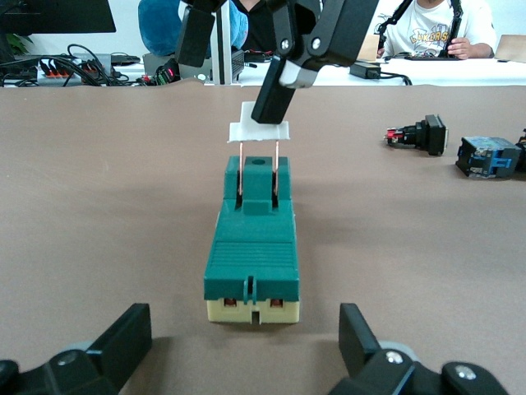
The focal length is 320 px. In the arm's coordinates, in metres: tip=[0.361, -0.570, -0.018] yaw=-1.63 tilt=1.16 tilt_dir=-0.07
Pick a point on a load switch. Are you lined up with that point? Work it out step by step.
Load switch: at (251, 247)
Spot straight below the gripper: (245, 321)
Gap right in the picture ≈ 0.003 m
Gap up in the picture ≈ 0.012 m
Picture right, in the arm's axes = (cos(yaw), sin(yaw)) = (cos(-1.63), sin(-1.63)) = (-0.059, -0.998)
Picture up, in the arm's axes = (-sin(yaw), cos(yaw)) = (0.998, -0.059)
Move = gap right × picture right + gap up × picture up = 0.003 × (-0.059, -0.998) + 0.012 × (0.998, -0.059) = (0.012, -0.004) m
New position = tip + move = (0.361, -0.570) + (0.012, -0.004) = (0.373, -0.574) m
Length of the move = √(0.012² + (-0.004)²) = 0.013 m
Lined up (within 0.02 m)? 0.013 < 0.02, so yes
